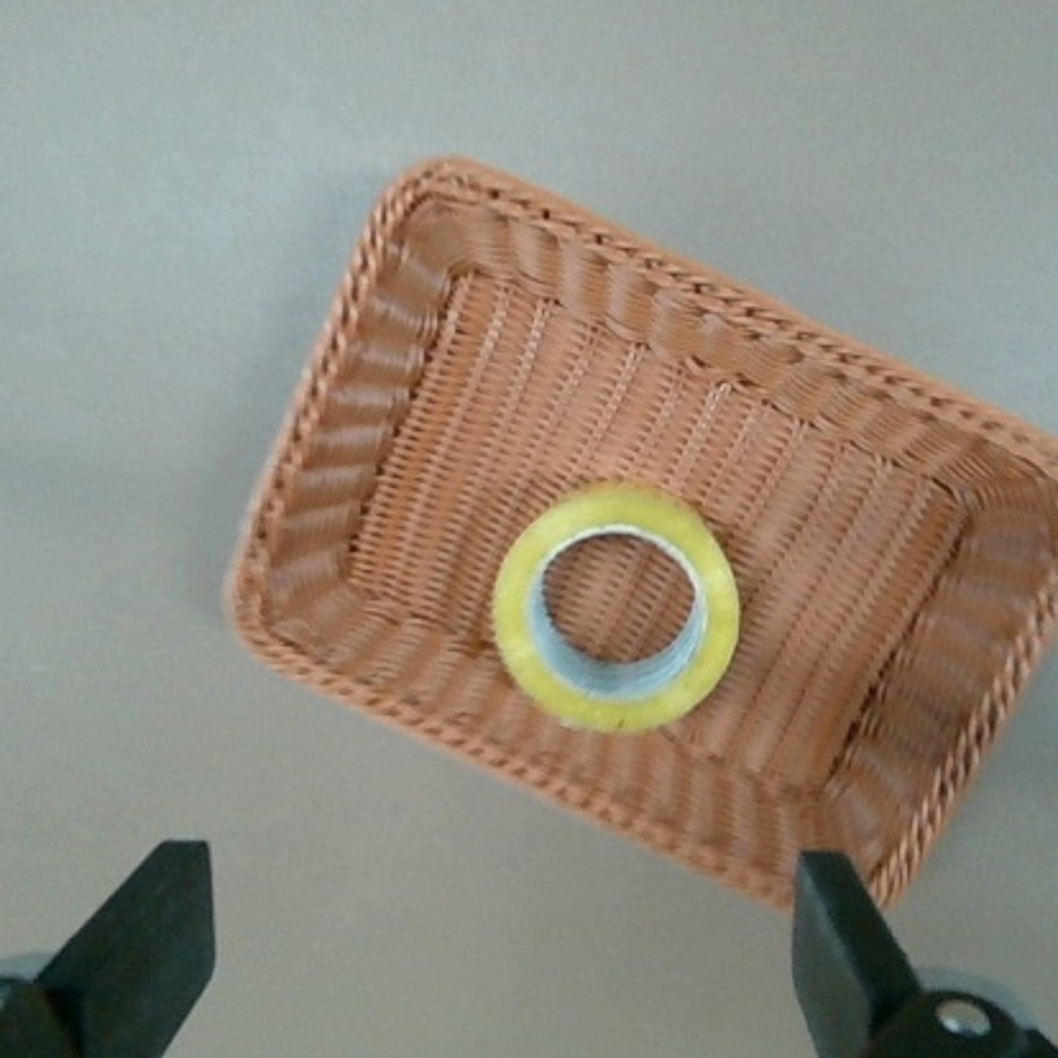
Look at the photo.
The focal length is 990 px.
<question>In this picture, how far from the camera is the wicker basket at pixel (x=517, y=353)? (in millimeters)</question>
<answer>486</answer>
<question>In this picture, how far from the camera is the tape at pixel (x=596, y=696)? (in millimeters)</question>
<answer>466</answer>
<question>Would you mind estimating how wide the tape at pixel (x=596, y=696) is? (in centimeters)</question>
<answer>11.3</answer>
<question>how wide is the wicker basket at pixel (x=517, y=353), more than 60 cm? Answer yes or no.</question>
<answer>No.</answer>
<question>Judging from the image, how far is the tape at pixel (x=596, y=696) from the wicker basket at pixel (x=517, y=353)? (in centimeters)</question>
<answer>17.0</answer>
